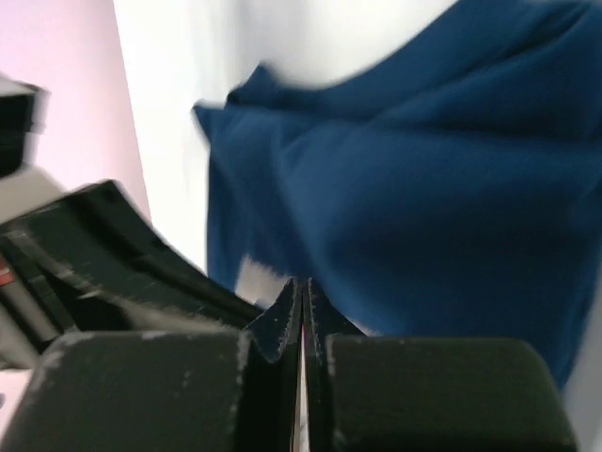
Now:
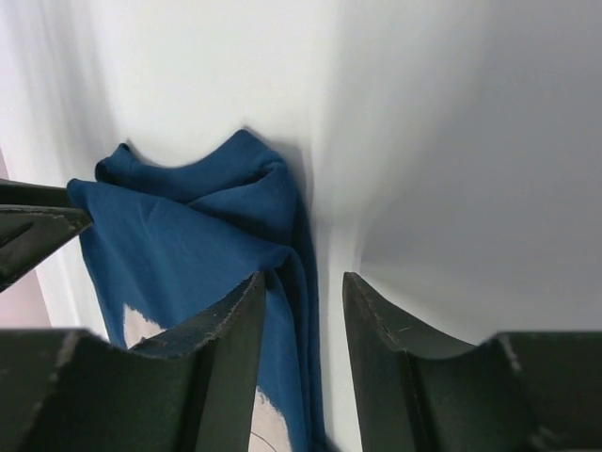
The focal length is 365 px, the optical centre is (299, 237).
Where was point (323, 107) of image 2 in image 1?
out of view
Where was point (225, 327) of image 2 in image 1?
on the gripper
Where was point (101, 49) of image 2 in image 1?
out of view
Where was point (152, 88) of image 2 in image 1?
out of view
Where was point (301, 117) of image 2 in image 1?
out of view
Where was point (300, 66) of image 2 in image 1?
out of view
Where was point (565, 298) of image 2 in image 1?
out of view
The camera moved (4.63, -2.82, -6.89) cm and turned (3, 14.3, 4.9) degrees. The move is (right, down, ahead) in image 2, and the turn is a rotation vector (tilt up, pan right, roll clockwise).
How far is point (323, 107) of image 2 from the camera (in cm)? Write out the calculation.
In image 1: out of view, so can't triangulate
Estimated depth ≈ 15.2 cm
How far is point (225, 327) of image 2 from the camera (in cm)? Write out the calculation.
In image 1: it moves with the camera, so can't triangulate
Estimated depth ≈ 9.1 cm
